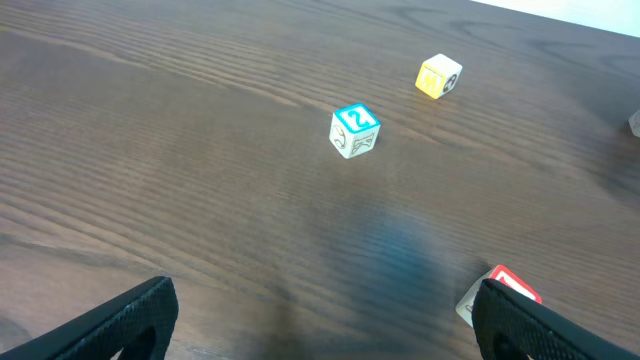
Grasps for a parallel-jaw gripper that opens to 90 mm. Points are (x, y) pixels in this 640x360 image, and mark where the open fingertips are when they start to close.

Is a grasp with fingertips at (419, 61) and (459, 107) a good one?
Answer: Yes

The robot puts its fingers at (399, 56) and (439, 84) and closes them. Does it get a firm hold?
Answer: No

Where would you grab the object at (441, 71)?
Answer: [[414, 68], [458, 99]]

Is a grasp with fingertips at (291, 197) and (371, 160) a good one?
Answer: No

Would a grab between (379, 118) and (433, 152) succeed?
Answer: No

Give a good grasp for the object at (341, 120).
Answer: [[317, 157], [387, 128]]

